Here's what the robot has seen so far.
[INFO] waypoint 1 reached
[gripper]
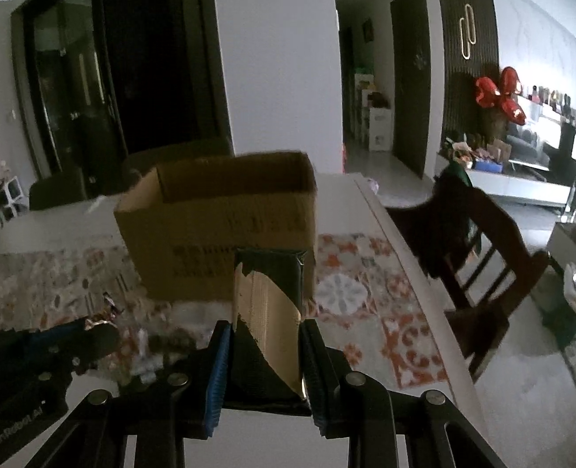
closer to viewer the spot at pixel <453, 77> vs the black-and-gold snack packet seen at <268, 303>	black-and-gold snack packet seen at <268, 303>
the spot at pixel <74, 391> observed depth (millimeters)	211
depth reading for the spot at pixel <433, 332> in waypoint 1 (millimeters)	284
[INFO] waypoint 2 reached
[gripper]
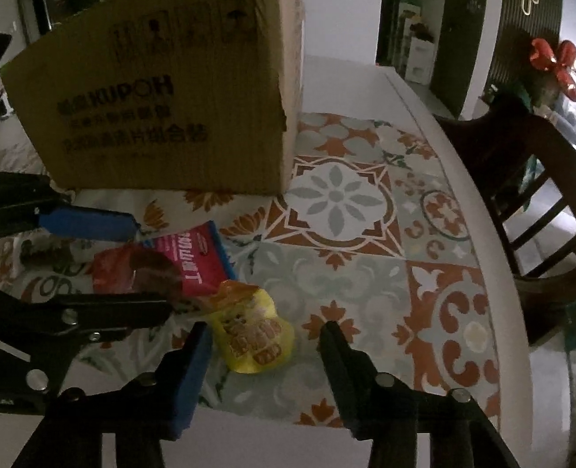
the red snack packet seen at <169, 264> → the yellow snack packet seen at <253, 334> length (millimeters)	57
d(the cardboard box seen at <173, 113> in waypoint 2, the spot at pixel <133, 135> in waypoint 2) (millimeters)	38
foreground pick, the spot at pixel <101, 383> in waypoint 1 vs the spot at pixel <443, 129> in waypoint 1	spot at pixel <101, 383> in waypoint 1
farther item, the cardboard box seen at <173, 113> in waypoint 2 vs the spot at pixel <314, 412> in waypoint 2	cardboard box seen at <173, 113> in waypoint 2
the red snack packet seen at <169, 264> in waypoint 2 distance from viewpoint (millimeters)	130
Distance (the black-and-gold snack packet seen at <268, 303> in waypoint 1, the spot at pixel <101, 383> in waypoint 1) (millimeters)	278
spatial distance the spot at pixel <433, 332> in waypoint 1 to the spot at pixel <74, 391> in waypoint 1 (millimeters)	447
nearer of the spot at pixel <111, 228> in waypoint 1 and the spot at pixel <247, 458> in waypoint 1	spot at pixel <247, 458> in waypoint 1
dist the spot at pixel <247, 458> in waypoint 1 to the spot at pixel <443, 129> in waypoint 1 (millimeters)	2621
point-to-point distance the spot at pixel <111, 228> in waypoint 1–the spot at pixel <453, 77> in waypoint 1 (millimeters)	2612
